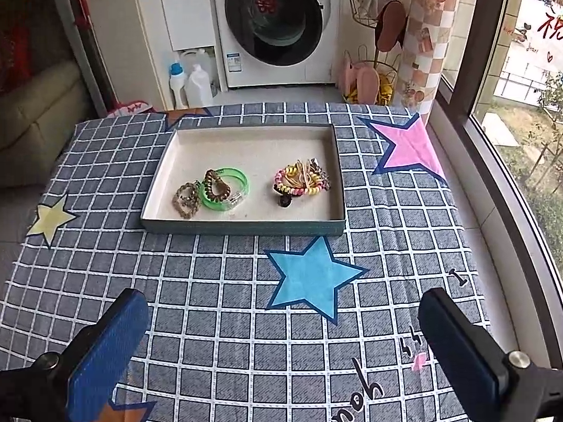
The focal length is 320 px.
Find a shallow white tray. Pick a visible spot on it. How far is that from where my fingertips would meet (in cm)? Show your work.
Where the fingertips would meet: pixel (284, 288), depth ≈ 12.9 cm
Shallow white tray: pixel (260, 151), depth ≈ 55.5 cm
Ahead = object depth - fingertip depth = 55.5 - 12.9 = 42.6 cm
Right of the fingertips ≈ -3.9 cm
Down from the fingertips ≈ -12.1 cm
Straight-line distance = sqrt(ahead^2 + right^2 + down^2) = sqrt(42.6^2 + (-3.9)^2 + (-12.1)^2) = 44.5 cm
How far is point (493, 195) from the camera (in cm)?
99.3
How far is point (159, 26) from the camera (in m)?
1.284
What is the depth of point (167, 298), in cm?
39.0
